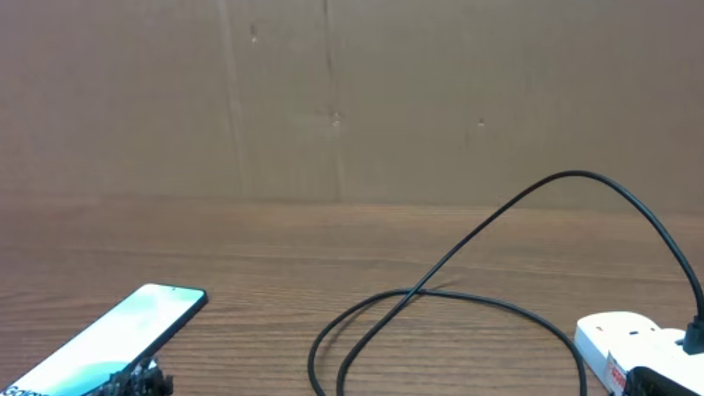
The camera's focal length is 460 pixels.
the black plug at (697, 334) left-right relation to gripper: right
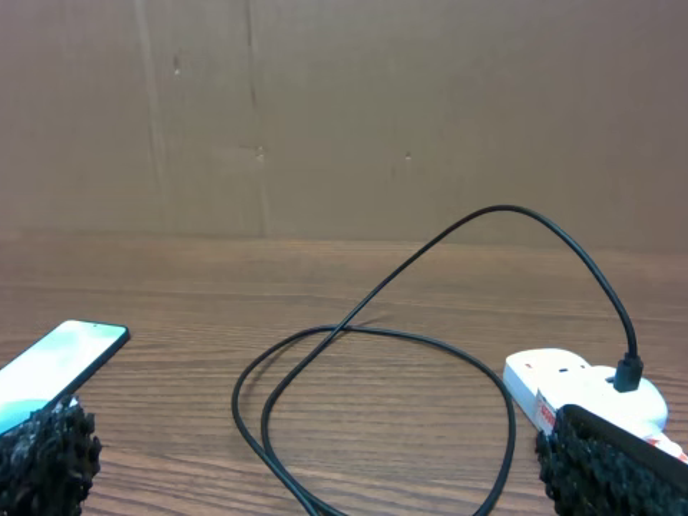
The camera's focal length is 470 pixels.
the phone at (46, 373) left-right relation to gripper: left
